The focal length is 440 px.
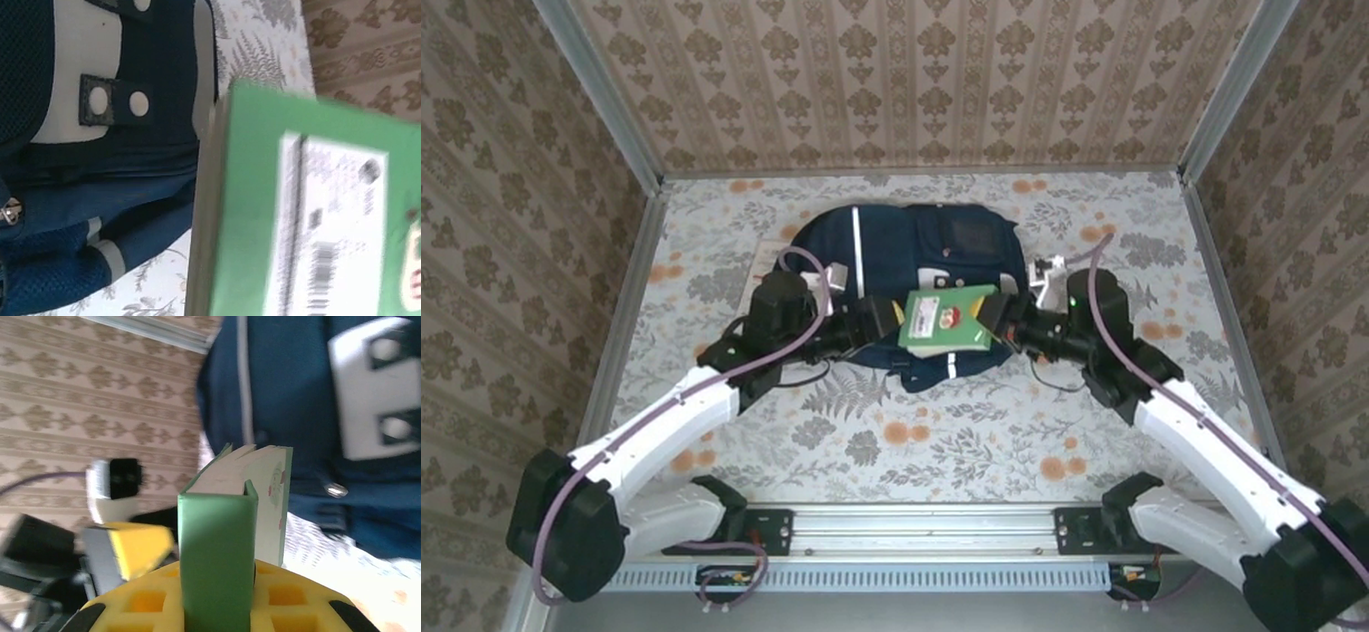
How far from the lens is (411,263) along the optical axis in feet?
0.456

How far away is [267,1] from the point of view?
0.602 metres

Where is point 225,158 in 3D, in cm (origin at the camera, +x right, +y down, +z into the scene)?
(0.4, 0.0, 11.7)

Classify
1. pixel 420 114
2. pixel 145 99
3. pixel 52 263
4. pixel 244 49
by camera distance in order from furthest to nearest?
pixel 420 114, pixel 244 49, pixel 145 99, pixel 52 263

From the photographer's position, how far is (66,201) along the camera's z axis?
0.220 metres

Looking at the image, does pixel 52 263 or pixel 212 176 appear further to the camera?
pixel 52 263

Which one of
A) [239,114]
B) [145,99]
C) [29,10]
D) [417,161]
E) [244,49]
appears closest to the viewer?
[239,114]

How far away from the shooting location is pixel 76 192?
0.743ft

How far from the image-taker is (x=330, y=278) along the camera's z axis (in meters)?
0.126

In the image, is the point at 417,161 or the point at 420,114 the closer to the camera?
the point at 417,161

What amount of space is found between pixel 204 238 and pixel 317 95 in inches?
26.43

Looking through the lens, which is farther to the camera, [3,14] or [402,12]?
[402,12]

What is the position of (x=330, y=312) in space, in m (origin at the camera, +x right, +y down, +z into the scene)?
(0.036, 0.046, 0.126)

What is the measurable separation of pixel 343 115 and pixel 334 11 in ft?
2.180

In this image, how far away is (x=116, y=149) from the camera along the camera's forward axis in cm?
24.7

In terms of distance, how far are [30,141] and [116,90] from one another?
0.062m

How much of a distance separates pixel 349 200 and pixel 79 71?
5.74 inches

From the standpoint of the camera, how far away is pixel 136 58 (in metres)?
0.258

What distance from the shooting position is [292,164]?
12.4 cm

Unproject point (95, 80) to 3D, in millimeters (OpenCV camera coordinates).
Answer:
(-58, -39, 225)

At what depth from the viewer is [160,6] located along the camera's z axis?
10.88 inches

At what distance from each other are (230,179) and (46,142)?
115mm

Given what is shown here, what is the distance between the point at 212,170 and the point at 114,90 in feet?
0.433
